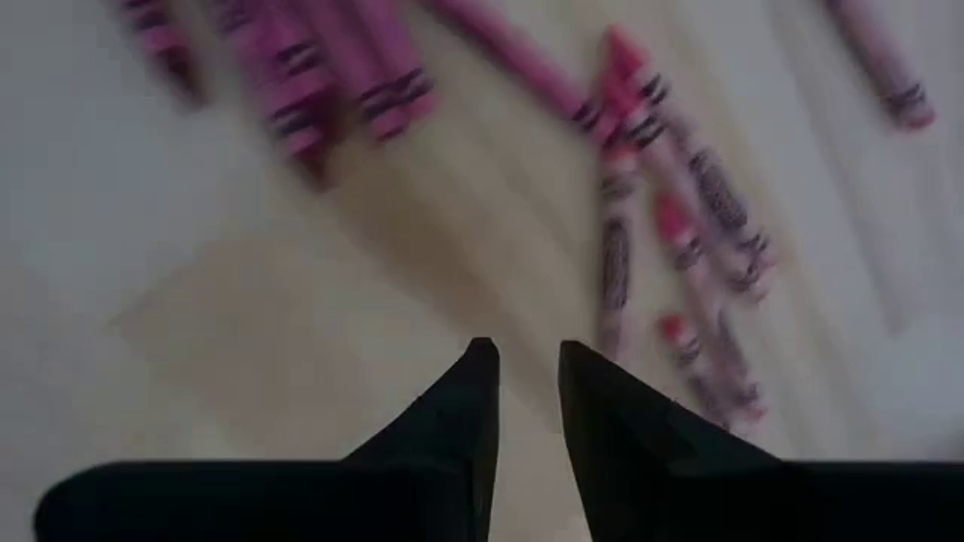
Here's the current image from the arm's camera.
the pink crayon at (x=895, y=80) vertical offset from gripper line, end-effector frame:
up: 58 mm
end effector to the pink crayon at (x=895, y=80) axial:
75 mm
the pink crayon at (x=895, y=80) left or right of hand:
right
